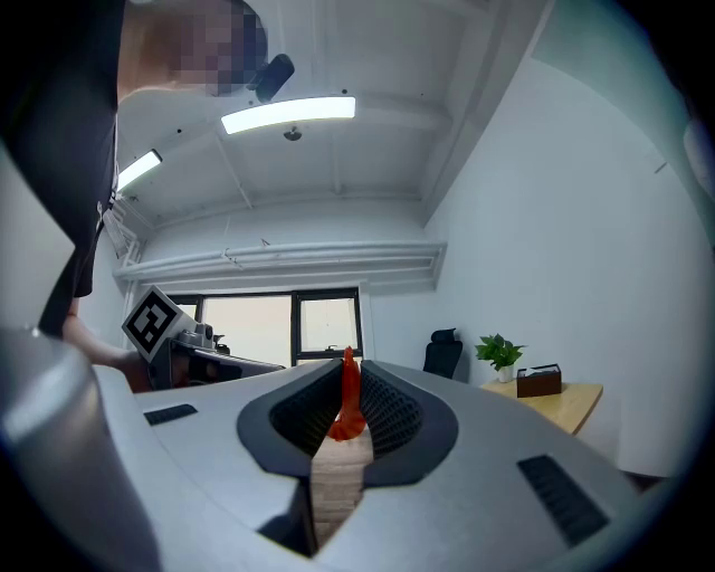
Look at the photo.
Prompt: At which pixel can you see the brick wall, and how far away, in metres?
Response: I'd need a view that shows the brick wall, and this one doesn't.

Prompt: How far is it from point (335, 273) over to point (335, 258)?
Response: 0.29 m.

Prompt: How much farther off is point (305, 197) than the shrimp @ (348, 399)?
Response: 2.40 m.

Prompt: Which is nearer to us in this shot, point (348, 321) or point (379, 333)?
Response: Point (379, 333).

